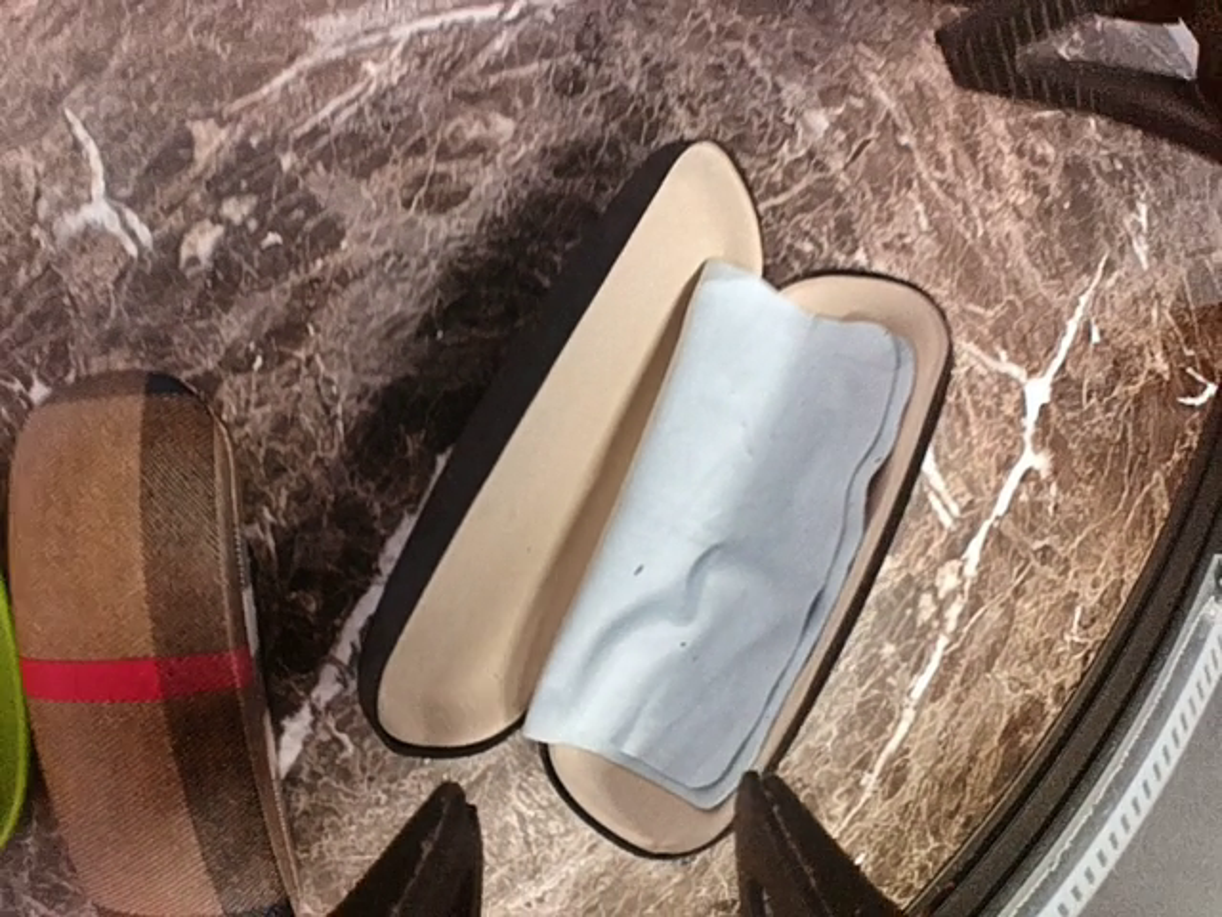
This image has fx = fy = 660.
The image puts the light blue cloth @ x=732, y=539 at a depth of 16.8 cm.
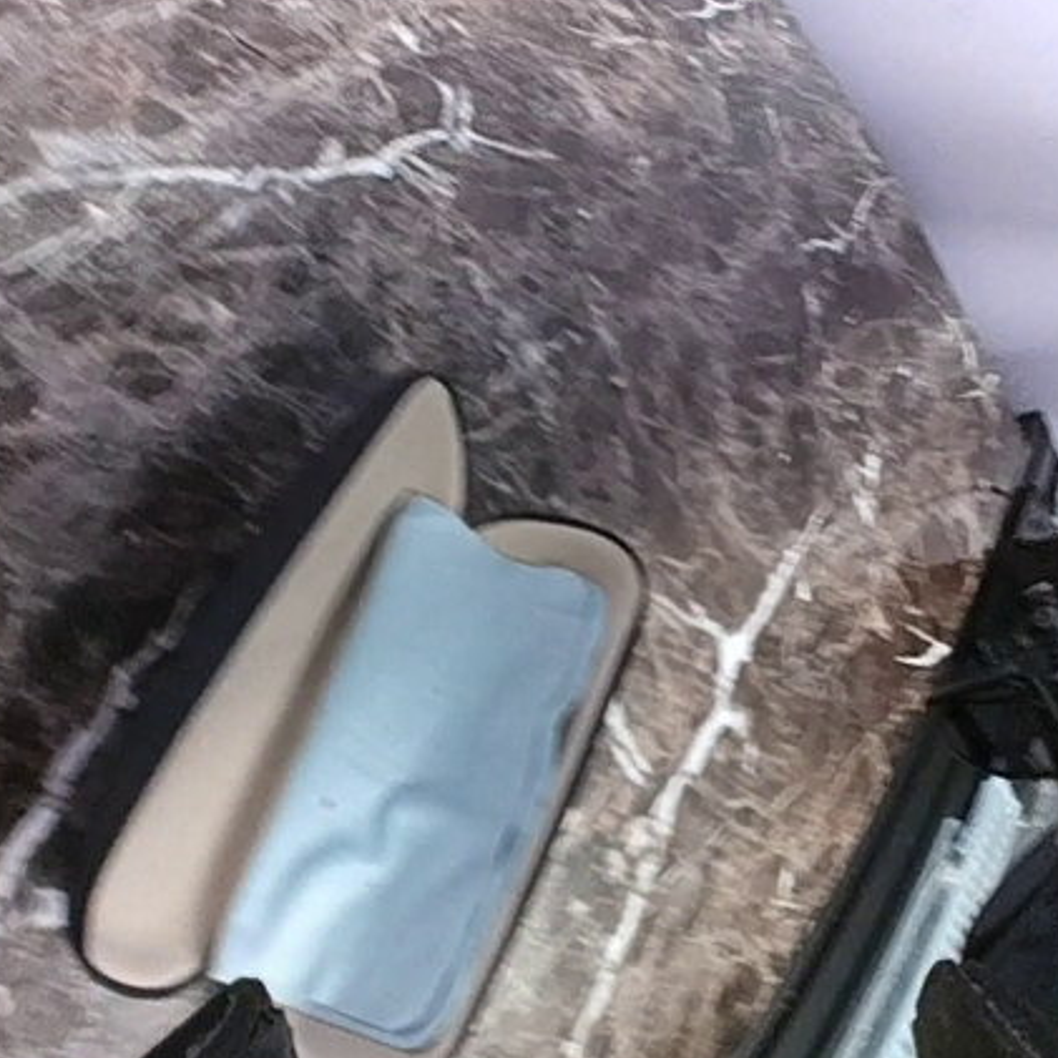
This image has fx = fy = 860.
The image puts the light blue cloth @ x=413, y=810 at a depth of 20.6 cm.
